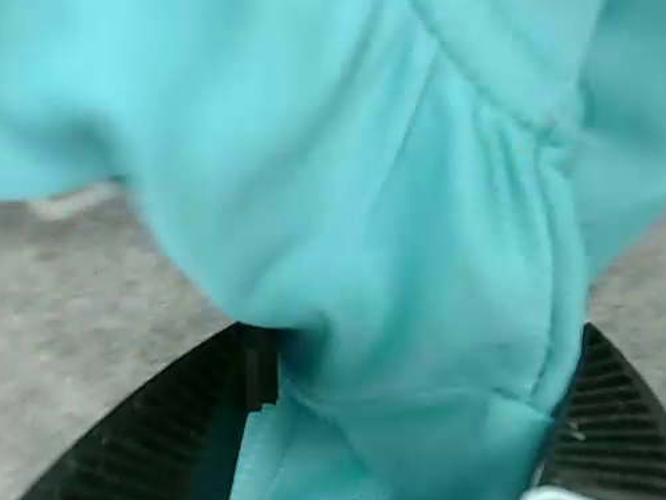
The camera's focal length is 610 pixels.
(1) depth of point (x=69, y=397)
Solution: 0.13m.
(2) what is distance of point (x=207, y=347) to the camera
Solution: 0.11m.
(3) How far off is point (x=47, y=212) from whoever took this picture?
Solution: 0.12m.
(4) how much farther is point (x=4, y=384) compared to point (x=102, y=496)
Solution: 0.05m.
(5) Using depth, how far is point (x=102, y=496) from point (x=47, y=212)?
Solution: 0.06m.
